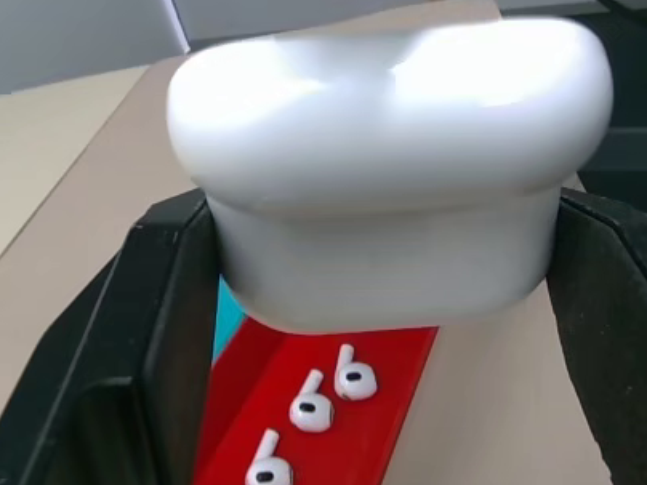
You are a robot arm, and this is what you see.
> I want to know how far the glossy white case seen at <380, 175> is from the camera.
approximately 7.4 centimetres
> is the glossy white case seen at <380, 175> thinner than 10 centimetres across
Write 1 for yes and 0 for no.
1
